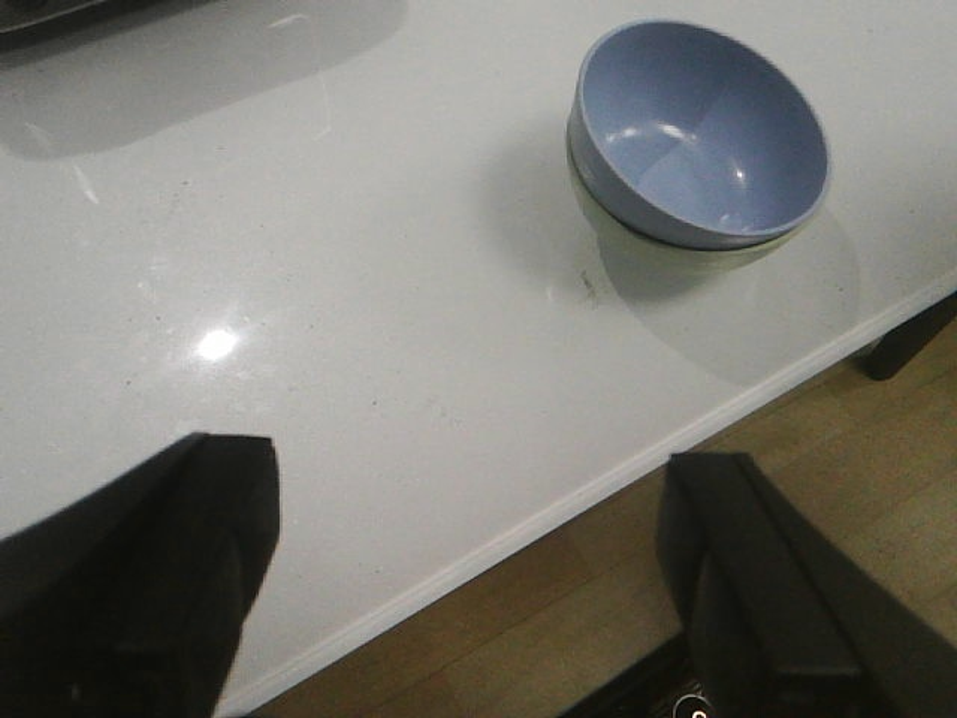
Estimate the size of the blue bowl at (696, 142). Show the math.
Actual size: about 13.5 cm
Edge pixels: (573, 109), (828, 169)
Size in pixels = sqrt((828 - 573)^2 + (169 - 109)^2) = 262 px
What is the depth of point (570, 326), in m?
0.394
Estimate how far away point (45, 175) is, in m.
0.445
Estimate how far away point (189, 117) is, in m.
0.463
